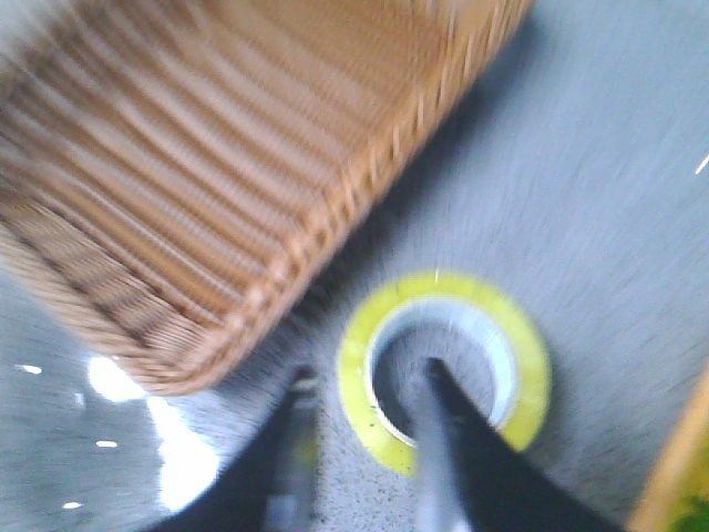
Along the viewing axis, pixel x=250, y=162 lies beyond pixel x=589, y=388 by 0.053 m.
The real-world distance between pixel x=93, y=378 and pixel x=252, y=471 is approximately 0.312 m.
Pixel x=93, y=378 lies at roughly 0.345 m from the camera.
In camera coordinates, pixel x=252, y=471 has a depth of 0.076 m.
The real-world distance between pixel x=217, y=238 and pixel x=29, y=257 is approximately 0.106 m.
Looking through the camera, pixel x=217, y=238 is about 0.359 m away.
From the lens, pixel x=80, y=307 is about 0.289 m away.
